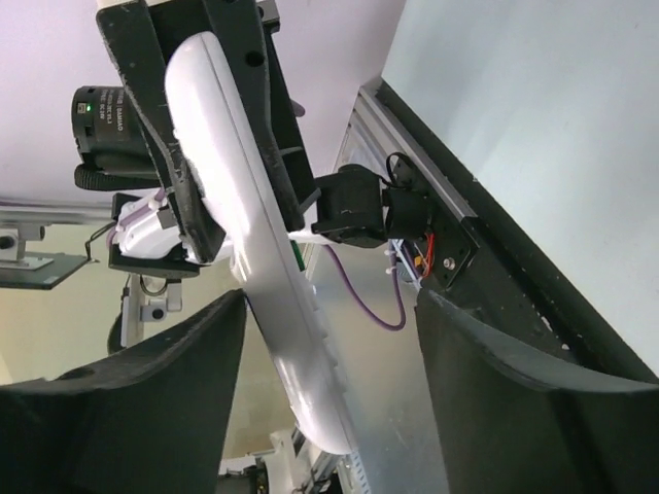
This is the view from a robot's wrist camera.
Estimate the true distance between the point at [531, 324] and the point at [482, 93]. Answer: Approx. 248 mm.
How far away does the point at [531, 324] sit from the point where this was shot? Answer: Approx. 367 mm.
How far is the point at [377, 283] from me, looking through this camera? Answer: Approx. 650 mm.
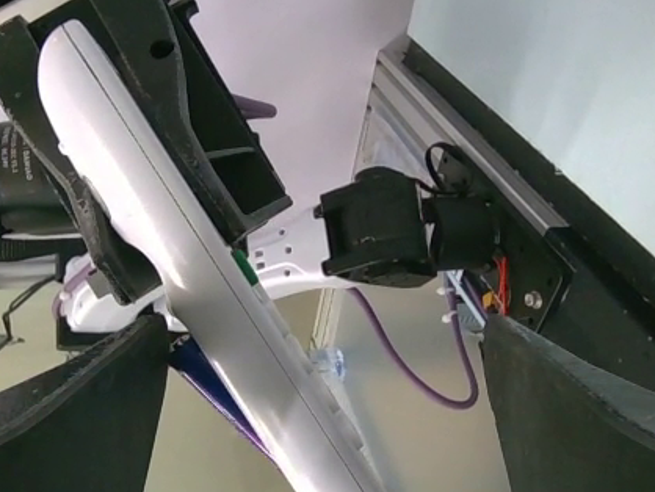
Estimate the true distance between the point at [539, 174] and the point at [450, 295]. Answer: Approx. 165 mm.
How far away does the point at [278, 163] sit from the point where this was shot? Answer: Approx. 790 mm.
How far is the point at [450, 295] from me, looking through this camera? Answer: Approx. 602 mm.
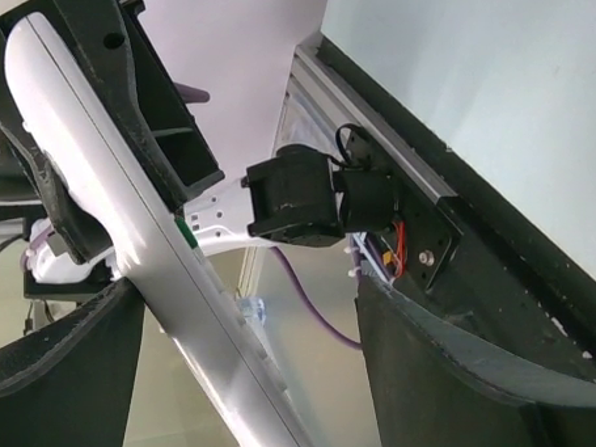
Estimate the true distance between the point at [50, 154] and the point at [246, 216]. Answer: Approx. 346 mm.
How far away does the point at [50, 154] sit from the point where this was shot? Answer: Approx. 132 mm.
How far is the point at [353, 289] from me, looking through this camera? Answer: Approx. 620 mm.
